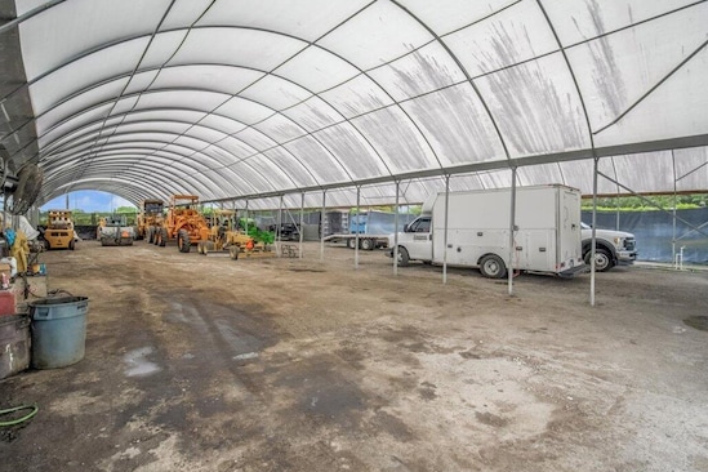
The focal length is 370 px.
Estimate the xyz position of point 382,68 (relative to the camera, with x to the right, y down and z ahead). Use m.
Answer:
(0.70, -4.13, 9.01)

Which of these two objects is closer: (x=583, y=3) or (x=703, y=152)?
(x=583, y=3)

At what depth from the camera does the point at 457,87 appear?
8822mm

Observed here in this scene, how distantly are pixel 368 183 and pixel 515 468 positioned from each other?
37.5 ft

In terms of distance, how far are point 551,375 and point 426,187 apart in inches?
485

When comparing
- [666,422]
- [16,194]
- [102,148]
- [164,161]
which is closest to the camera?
[666,422]

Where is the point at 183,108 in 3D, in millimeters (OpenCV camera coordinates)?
(-6441, -4821, 13708)

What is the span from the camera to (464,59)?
7.93m

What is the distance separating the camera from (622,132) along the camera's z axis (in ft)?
24.5

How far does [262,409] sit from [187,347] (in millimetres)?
2189

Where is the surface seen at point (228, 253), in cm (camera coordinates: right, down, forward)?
(-635, 85, 1867)

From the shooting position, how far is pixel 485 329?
20.1 ft

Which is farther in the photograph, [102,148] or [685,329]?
[102,148]

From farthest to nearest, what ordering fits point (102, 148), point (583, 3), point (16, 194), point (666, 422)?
point (102, 148) > point (16, 194) > point (583, 3) > point (666, 422)

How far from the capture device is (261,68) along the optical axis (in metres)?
9.98

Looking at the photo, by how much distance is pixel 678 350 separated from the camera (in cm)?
526

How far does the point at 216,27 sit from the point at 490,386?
813cm

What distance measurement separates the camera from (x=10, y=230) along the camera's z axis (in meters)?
9.09

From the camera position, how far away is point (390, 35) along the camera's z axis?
7847 mm

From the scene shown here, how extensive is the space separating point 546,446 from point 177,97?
45.1 feet

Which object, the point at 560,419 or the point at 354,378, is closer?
the point at 560,419

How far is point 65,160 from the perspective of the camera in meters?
19.8

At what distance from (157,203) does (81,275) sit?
16.9 meters
